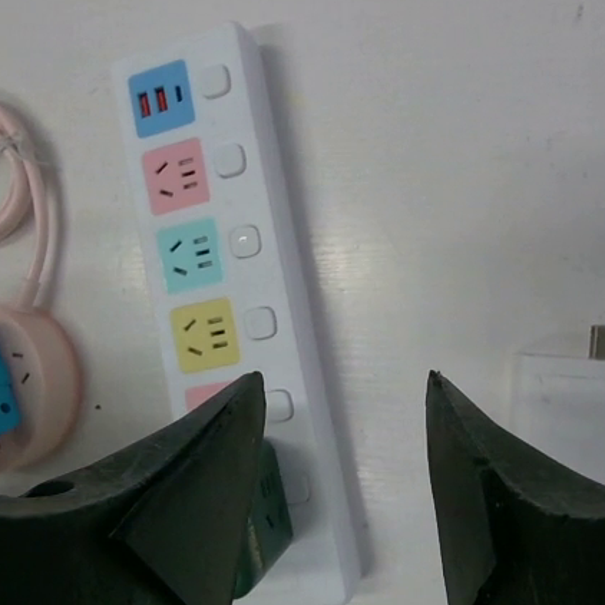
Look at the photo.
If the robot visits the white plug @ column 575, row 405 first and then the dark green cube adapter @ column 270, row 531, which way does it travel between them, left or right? left
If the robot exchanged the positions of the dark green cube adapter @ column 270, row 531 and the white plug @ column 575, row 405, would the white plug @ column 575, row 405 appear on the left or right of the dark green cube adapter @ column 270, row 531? left
